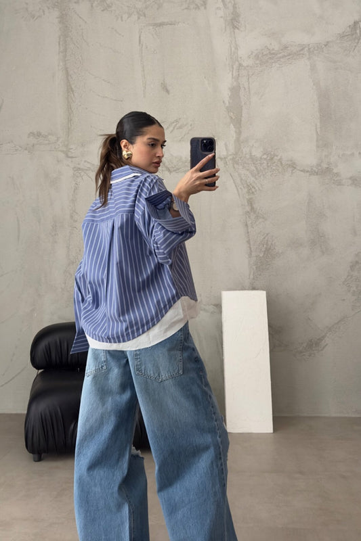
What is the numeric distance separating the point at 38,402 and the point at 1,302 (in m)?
1.29

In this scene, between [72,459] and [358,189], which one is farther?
[358,189]

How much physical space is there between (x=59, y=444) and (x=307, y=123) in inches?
108

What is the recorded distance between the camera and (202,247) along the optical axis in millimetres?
4141

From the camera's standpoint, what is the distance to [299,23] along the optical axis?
158 inches

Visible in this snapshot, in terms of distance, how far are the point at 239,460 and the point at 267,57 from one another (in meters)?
2.77

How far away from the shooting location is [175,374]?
5.20 feet

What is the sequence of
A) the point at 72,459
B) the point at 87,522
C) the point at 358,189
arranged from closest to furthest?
the point at 87,522
the point at 72,459
the point at 358,189

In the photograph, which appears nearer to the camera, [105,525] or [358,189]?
[105,525]

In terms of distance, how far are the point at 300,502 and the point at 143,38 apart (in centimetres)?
323

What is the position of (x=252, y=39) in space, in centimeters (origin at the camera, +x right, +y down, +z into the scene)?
(52, -166, 405)

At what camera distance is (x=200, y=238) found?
4.14m

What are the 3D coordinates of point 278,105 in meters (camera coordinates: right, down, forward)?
(0.70, -1.19, 4.06)

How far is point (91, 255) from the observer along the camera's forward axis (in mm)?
1697

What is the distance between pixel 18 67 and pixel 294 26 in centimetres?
203

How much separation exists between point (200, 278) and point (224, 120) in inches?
46.1

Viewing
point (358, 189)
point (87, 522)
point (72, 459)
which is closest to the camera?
point (87, 522)

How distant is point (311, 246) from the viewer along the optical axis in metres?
4.08

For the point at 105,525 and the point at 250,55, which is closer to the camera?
the point at 105,525

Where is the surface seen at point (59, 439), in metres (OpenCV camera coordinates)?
(-0.68, 0.95, 3.17)

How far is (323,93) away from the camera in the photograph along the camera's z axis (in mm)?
4031

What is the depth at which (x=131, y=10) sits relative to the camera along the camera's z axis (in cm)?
407

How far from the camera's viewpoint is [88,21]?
4.10 m
